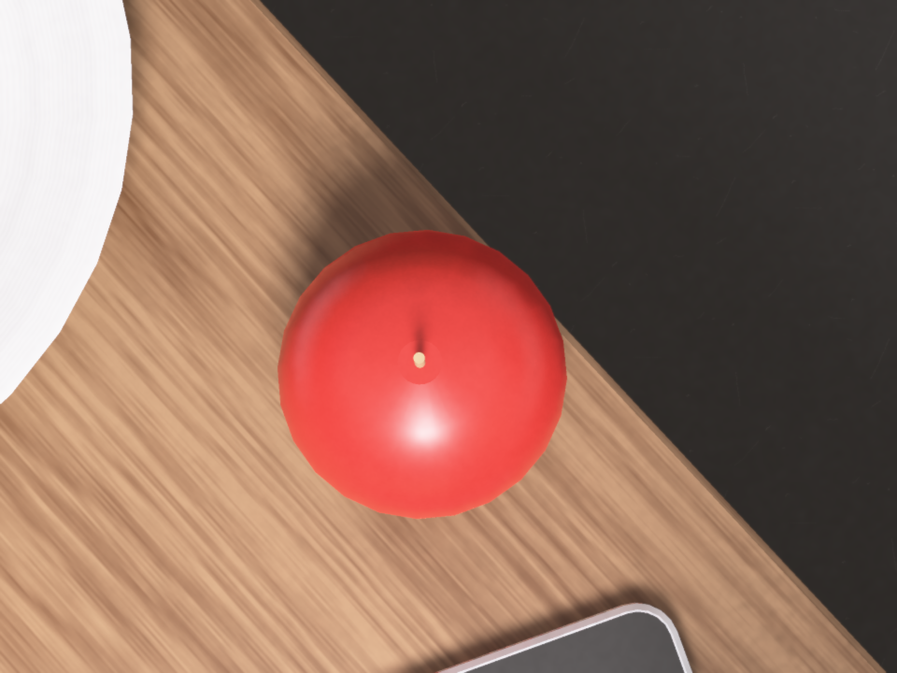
Give the depth of the surface at (x=867, y=401) relative to the camera. Measure in cm. A rough figure will do.
137 cm or so.
Say the depth of the surface at (x=322, y=405). Measure in cm. A rough figure will do.
I'd say 41 cm.
Find the depth of the surface at (x=95, y=64). Measure in cm. A rough figure will do.
The surface at (x=95, y=64) sits about 46 cm away.
Determine whether the surface at (x=169, y=654) is located at a distance greater than 23 cm from the camera.
Yes.
I'd like the distance from the camera to the surface at (x=120, y=18). Measure in cm. A rough figure will do.
Roughly 45 cm from the viewpoint.
The surface at (x=578, y=393) to the surface at (x=120, y=18), how far (cm)? A rough figure will do.
I get 15 cm.
